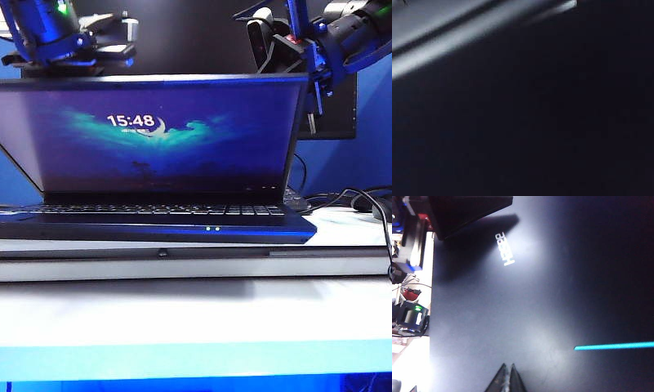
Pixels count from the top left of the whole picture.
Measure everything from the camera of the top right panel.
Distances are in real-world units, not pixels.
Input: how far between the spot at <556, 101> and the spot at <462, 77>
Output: roughly 5.1 centimetres
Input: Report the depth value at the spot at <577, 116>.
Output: About 20.1 centimetres from the camera.
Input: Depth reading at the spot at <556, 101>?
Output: It's roughly 20.5 centimetres from the lens.
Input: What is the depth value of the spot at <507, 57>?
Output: Roughly 21.6 centimetres from the viewpoint.
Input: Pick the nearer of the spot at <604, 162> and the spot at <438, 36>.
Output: The spot at <604, 162>, by the look of it.
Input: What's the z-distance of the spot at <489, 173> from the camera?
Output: It's roughly 19.8 centimetres from the lens.
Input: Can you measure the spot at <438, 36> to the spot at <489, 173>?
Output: I get 8.0 centimetres.
